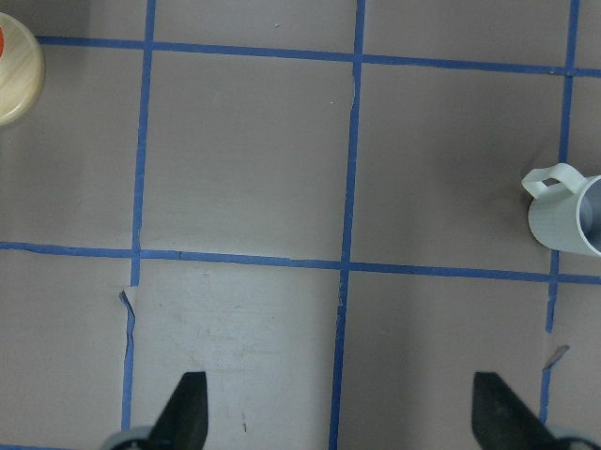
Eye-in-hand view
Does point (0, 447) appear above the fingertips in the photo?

no

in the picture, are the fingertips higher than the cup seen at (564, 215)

no

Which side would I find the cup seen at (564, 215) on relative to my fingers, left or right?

right

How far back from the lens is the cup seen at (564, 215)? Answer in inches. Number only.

16.9

